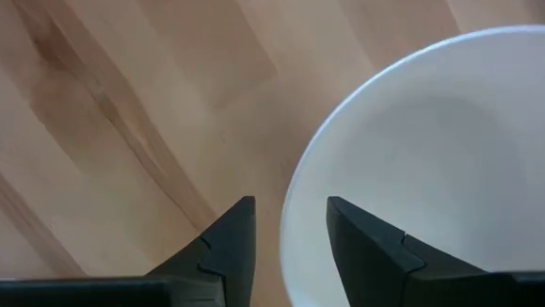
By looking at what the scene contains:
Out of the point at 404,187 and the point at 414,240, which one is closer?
the point at 414,240

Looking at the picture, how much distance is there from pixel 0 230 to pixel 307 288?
204 millimetres

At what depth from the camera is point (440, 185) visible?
16.7 centimetres

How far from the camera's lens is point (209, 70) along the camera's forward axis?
166 millimetres

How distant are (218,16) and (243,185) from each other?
0.092 metres

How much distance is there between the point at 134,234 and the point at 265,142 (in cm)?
10.4

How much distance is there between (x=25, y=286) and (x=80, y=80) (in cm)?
16.8

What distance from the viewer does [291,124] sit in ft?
0.561

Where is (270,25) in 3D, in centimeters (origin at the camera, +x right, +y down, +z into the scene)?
(-0.1, -6.5, 15.9)

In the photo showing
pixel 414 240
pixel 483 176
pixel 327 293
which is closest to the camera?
pixel 414 240

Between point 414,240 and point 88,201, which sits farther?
point 88,201

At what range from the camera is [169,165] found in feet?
0.594

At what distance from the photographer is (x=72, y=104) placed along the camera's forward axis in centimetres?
17.4

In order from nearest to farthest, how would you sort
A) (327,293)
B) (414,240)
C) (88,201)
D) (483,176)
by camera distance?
(414,240) < (327,293) < (483,176) < (88,201)

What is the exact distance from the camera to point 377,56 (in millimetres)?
160

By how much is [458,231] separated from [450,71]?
9.2 centimetres

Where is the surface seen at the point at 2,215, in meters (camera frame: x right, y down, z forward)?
(-0.175, 0.040, 0.195)

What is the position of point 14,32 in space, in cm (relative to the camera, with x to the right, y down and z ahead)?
(-14.1, -6.6, 16.6)

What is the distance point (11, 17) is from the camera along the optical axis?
16.4 centimetres

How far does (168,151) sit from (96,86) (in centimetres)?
5.3

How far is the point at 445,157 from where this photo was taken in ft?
0.533

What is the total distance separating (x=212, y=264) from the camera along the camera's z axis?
0.061m

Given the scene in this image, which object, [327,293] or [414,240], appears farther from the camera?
[327,293]
